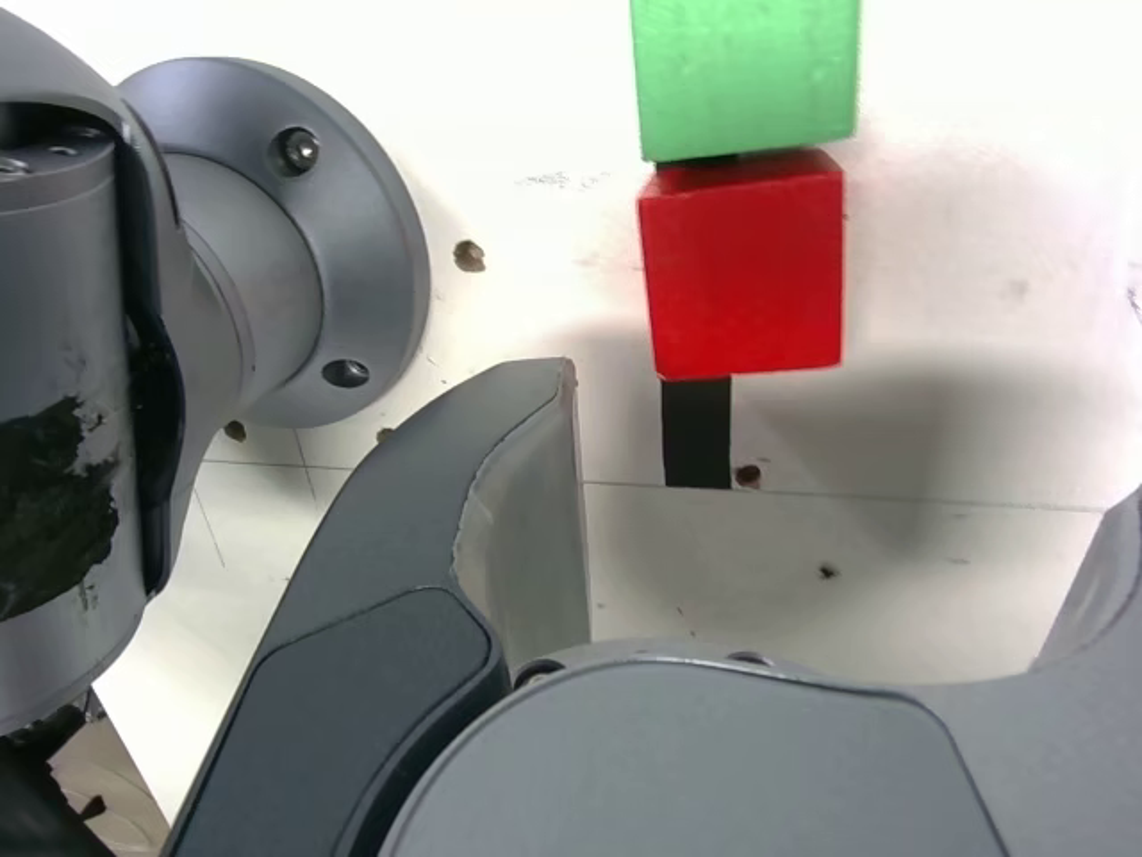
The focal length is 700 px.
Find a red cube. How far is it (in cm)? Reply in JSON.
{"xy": [739, 265], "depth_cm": 14.0}
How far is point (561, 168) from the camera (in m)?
0.178
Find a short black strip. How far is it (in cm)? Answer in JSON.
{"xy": [696, 436], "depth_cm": 20.7}
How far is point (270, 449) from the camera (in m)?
0.243
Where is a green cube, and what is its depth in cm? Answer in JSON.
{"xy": [743, 74], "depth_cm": 12.4}
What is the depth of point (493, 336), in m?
0.204
